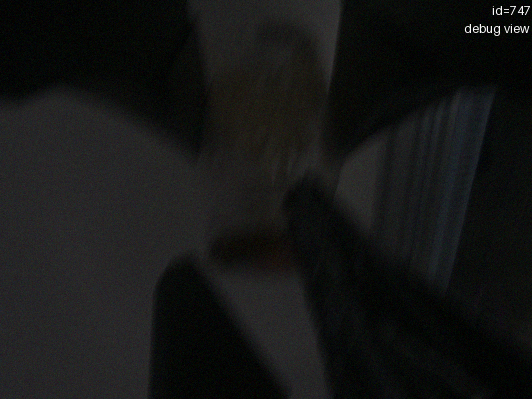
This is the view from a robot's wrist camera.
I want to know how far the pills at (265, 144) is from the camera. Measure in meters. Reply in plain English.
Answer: About 0.10 m from the camera.
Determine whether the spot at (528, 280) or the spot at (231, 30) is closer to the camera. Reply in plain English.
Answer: The spot at (231, 30) is closer to the camera.
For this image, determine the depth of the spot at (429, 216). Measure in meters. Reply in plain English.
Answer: About 0.41 m.
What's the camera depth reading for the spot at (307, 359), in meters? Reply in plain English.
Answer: 0.49 m or so.
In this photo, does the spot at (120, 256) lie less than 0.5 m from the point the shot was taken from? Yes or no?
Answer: Yes.
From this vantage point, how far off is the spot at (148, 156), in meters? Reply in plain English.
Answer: It's roughly 0.34 m from the lens.
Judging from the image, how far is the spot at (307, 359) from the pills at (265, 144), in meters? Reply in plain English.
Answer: Estimated: 0.48 m.
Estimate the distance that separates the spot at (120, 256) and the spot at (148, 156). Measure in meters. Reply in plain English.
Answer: Somewhere around 0.13 m.
